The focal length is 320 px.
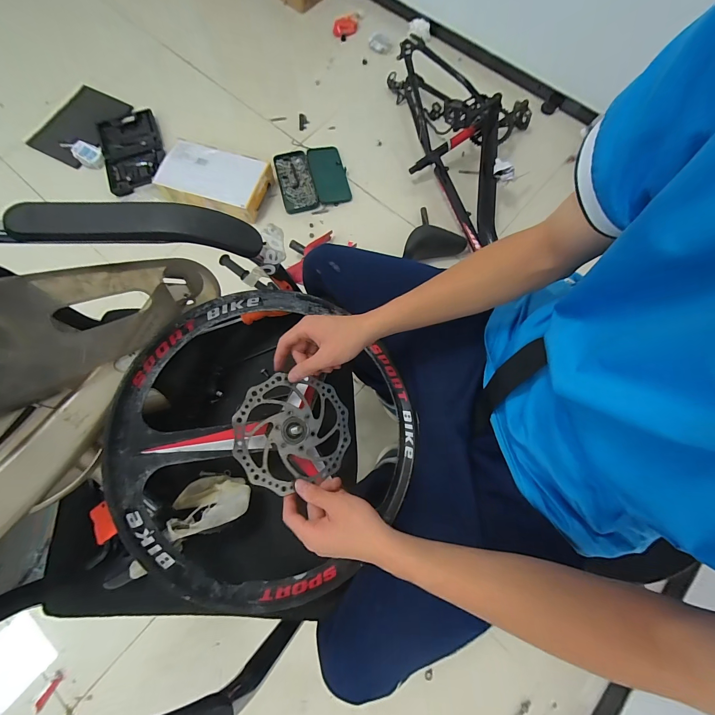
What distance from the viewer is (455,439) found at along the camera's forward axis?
1.541ft

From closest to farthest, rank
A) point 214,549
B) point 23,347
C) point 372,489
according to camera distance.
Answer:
point 23,347
point 214,549
point 372,489

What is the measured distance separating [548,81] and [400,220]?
87.5cm

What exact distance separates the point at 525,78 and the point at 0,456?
6.125ft

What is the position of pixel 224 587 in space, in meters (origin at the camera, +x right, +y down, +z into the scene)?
(-0.156, 0.269, 0.380)

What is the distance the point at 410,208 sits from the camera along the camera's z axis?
4.106ft

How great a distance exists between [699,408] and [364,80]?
5.364ft

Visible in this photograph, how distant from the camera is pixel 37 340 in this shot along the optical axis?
36.1cm

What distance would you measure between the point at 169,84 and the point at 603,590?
72.61 inches

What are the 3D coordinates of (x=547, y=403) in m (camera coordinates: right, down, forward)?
(0.215, 0.052, 0.368)

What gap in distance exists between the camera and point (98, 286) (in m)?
0.406

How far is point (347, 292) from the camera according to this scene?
558mm

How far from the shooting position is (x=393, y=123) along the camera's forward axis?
1.321m

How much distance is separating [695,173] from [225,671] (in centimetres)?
134.6

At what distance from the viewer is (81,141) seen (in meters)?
1.140

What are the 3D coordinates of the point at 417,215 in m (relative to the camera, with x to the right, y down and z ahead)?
(0.237, -0.556, 1.269)

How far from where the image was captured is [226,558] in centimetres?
43.0

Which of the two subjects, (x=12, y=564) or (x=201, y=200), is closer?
(x=12, y=564)

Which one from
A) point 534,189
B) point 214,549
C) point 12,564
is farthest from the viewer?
point 534,189

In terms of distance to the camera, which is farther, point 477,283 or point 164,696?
point 164,696

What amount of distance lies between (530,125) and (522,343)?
4.272 ft

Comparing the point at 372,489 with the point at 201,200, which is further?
the point at 201,200

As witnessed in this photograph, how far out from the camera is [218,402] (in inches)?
20.01
